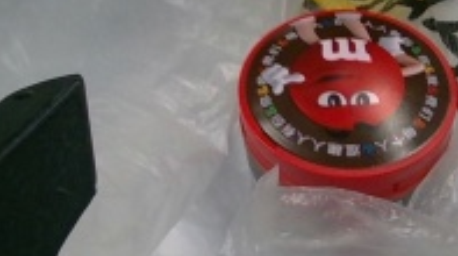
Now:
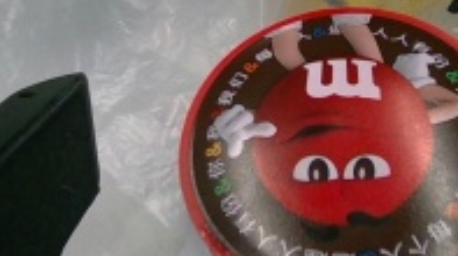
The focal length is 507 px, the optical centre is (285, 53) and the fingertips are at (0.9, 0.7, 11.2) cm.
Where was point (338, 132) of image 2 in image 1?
[345, 79]
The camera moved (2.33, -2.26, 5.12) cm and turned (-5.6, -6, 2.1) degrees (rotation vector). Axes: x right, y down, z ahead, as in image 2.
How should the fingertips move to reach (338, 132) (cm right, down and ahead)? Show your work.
In image 1: (345, 79)
Lens distortion: small
Corrected for the turn = (345, 79) rotated by (5.6, 6, -2.1) degrees = (400, 26)
Disparity in y = 26 - 132 = -106 px
Pixels from centre = 26 - 53 = -27 px
Depth = (focal length × move down - pixels from centre × move ahead) / disparity = (507 × (-2.26) - (-27) × 5.12) / (-106) = (-1145.82 - (-138.24)) / (-106) = -1007.58 / (-106) = 9.5 cm
Right of the camera = (x - centre x) × depth / focal length = (338 - 285) × 9.5 / 507 = 1.0 cm
Down from the camera = (y - centre y) × depth / focal length = (132 - 53) × 9.5 / 507 = 1.5 cm
From the fingertips = (right, down, depth) - fingertips = (1.0, 1.5, 9.5) - (0.9, 0.7, 11.2) = (0.1, 0.8, -1.7) cm
Between the fingers? yes
